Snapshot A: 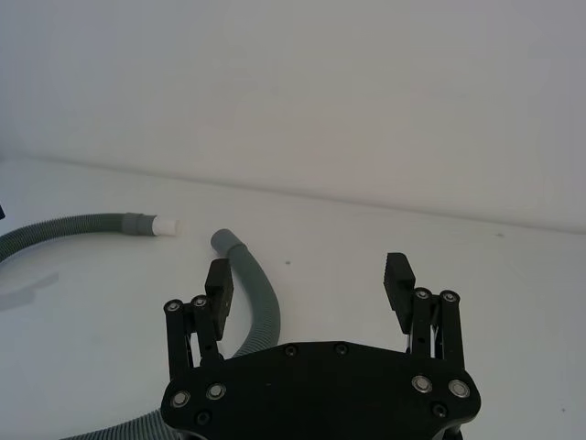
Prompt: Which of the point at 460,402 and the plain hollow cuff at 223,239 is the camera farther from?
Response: That's the plain hollow cuff at 223,239.

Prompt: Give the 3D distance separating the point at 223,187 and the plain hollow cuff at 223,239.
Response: approx 7.3 inches

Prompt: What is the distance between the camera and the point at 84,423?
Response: Somewhere near 9.6 inches.

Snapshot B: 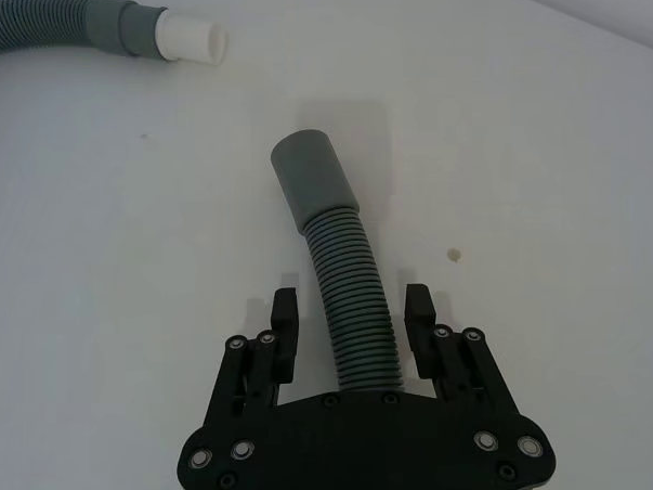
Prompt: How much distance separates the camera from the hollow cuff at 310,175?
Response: 7.1 inches.

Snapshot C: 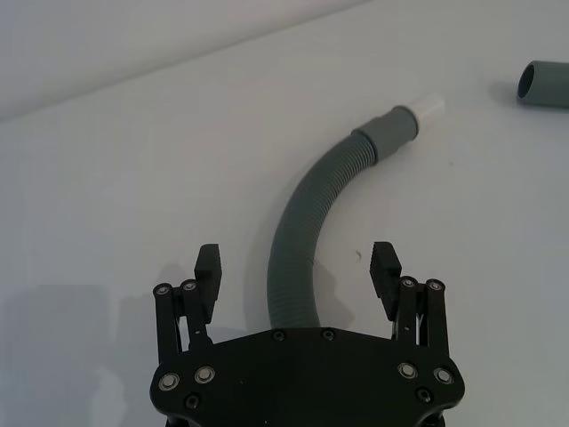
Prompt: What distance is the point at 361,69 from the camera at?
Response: 10.3 inches.

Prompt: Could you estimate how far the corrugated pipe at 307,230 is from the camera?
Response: Depth: 6.8 inches.

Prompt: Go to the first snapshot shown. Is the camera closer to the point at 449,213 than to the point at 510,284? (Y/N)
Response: N

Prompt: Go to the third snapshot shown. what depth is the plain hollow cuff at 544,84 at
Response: That's 9.0 inches.

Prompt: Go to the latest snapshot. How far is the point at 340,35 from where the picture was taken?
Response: 11.1 inches.

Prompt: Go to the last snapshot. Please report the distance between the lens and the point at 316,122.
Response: It's 9.3 inches away.

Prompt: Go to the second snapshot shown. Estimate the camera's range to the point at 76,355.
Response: Somewhere near 6.8 inches.

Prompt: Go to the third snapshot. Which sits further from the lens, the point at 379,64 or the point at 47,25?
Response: The farther one is the point at 379,64.

